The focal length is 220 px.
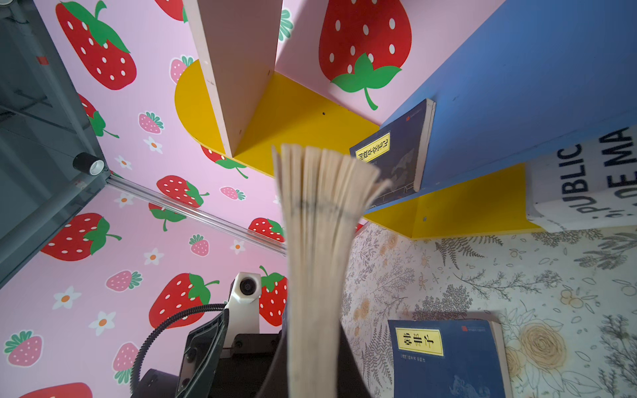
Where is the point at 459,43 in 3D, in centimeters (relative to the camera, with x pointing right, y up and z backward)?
(24.5, 23.9, -37.8)

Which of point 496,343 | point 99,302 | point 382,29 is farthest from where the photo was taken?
point 99,302

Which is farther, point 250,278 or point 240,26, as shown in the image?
point 240,26

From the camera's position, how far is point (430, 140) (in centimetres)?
29.2

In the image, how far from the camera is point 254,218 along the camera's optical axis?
0.915 metres

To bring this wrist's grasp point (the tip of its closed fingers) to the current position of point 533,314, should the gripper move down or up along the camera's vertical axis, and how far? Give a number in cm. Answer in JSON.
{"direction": "down", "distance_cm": 7.3}

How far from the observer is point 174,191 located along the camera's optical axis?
901 millimetres

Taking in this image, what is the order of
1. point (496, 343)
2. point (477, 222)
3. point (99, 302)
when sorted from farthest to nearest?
point (99, 302) > point (477, 222) > point (496, 343)

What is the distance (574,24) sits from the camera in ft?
0.578

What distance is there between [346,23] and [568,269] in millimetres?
445

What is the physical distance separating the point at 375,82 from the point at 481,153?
0.302 m

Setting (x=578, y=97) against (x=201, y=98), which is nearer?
(x=578, y=97)

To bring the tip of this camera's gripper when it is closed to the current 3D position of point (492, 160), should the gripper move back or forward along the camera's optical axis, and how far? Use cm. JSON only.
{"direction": "forward", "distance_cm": 10.1}

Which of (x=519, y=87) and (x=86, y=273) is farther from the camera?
(x=86, y=273)

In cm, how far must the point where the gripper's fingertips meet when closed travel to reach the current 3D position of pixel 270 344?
13.7

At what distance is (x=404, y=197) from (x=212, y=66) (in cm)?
26.0

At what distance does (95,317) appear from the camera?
27.16 inches

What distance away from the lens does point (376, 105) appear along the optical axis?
487mm

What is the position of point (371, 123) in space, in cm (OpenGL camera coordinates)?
(12.7, 14.8, -50.2)

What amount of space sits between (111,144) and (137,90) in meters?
0.319

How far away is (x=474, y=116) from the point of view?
23.6 cm

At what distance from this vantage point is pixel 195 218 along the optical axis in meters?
0.951

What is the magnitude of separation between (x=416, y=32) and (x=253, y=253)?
89.1 cm

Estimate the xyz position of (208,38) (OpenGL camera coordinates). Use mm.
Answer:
(-87, 118, -181)

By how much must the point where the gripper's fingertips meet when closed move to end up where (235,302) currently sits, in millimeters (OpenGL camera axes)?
(-69, -39, -102)

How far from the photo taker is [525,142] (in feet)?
0.567

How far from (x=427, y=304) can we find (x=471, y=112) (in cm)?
29.6
